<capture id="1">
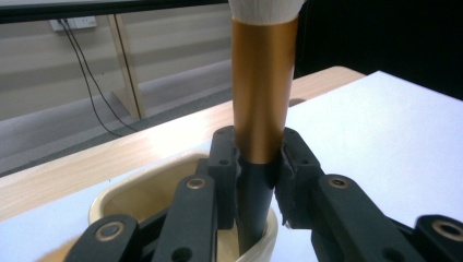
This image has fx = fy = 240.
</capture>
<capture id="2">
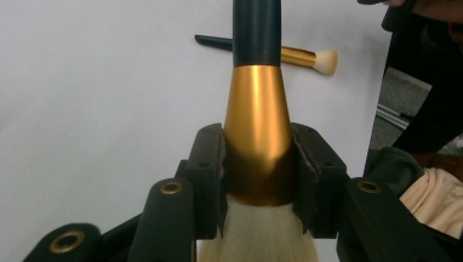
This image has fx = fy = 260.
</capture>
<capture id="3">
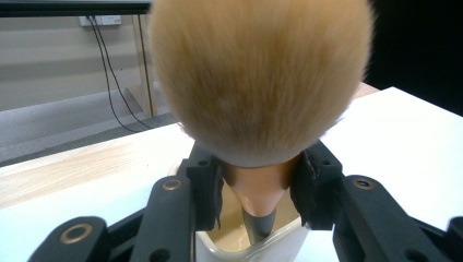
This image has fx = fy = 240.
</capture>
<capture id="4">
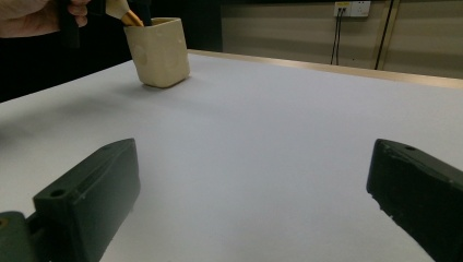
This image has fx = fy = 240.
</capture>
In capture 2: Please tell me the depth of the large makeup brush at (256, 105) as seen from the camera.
78 mm
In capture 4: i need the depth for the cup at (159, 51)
398 mm
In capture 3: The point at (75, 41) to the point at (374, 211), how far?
1310 mm
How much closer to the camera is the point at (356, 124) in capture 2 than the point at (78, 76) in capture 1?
843 mm
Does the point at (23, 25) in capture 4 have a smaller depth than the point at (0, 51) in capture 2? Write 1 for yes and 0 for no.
0
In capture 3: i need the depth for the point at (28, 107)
1084 mm
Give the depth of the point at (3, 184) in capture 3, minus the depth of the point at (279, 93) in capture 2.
206 mm
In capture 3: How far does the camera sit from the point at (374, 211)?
59 mm
